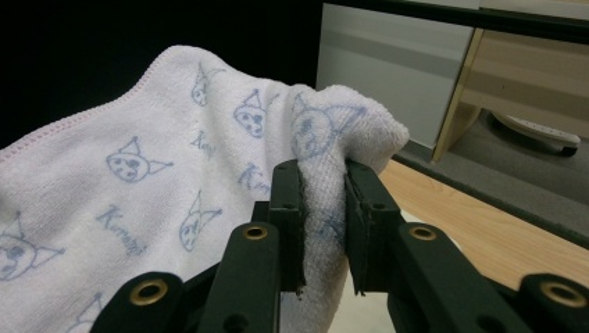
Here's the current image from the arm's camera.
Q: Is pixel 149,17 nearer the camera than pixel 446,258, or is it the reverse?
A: pixel 446,258
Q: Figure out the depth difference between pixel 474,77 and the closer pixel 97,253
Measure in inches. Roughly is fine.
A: 40
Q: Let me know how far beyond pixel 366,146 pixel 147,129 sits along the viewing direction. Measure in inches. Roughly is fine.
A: 3
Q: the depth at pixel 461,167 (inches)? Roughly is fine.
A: 54
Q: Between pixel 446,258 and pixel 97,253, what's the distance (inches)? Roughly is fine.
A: 5
